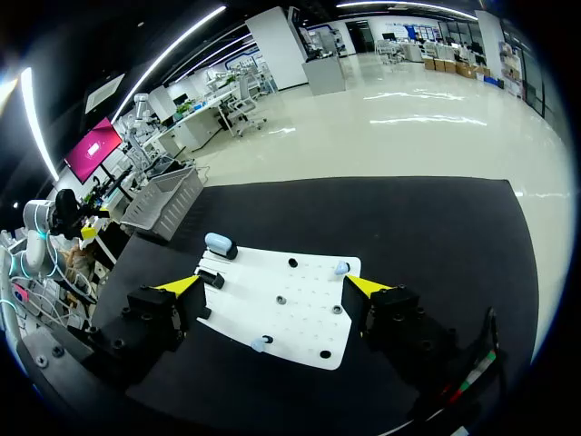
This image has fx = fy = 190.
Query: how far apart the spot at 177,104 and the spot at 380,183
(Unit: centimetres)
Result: Best guess: 638.0 cm.
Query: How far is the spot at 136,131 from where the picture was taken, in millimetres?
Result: 2076 mm.
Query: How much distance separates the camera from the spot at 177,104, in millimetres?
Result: Maybe 4665 mm.
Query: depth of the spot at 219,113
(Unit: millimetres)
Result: Depth: 3836 mm.
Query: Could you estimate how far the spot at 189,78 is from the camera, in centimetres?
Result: Looks like 469.6 cm.
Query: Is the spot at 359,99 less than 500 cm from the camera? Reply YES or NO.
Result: YES
